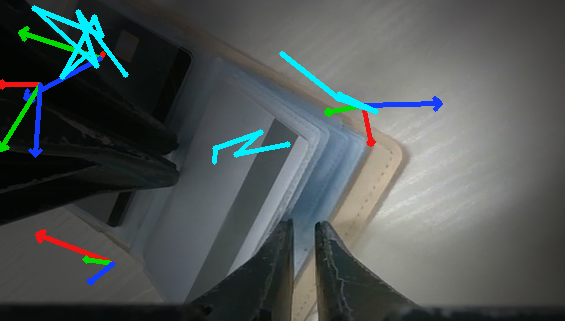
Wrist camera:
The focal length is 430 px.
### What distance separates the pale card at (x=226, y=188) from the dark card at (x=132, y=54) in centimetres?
approx. 7.0 cm

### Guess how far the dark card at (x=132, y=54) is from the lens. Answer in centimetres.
approx. 18.3 cm

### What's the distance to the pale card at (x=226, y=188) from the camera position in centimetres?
approx. 16.6 cm

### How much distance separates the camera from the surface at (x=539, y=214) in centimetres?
approx. 14.0 cm

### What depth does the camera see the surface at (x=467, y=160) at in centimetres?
approx. 14.7 cm

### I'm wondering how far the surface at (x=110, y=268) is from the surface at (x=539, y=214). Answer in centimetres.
approx. 18.4 cm

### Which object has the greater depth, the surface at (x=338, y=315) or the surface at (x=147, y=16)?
the surface at (x=147, y=16)

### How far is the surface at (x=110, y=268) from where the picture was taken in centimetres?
approx. 20.6 cm

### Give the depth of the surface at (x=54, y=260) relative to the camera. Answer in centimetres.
approx. 21.8 cm

